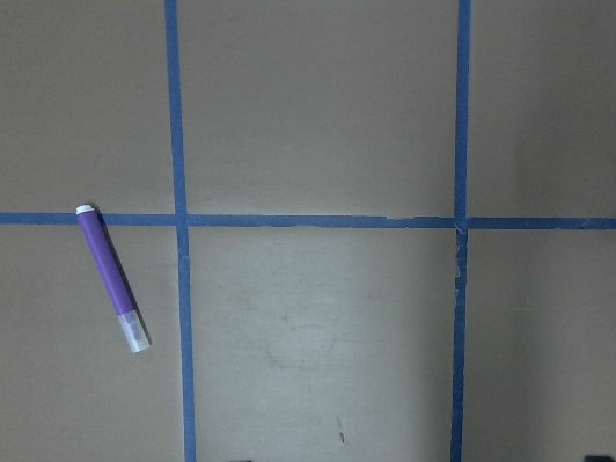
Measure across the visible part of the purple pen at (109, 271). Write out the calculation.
Actual size ≈ 13.6 cm
Edges: (82, 204), (141, 349)
Size in pixels = √((141 − 82)² + (349 − 204)²) = 157 px
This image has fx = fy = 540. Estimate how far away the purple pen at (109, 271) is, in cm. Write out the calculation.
Distance = focal length × actual size / size in pixels = 540 × 13.6 / 157 = 46.8 cm
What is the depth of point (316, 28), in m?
0.436
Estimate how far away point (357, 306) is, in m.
0.477
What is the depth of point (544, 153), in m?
0.449
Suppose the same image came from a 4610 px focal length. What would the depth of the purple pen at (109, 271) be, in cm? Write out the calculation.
Distance = focal length × actual size / size in pixels = 4610 × 13.6 / 157 = 399.3 cm
